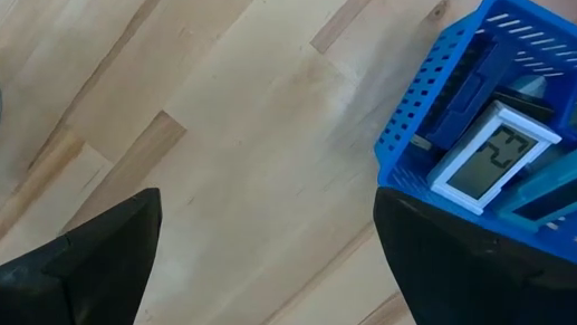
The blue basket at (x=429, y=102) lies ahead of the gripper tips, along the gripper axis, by 8.2 cm.
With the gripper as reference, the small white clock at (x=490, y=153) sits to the right.
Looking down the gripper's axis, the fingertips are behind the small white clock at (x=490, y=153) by 9.6 cm.
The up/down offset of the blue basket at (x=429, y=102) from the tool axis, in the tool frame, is 1.1 cm up.
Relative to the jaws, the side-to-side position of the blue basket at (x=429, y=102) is 8.7 cm to the right.
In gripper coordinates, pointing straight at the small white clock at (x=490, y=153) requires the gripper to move down.
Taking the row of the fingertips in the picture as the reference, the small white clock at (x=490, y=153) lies above it.
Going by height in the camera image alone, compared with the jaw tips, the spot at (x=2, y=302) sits lower.
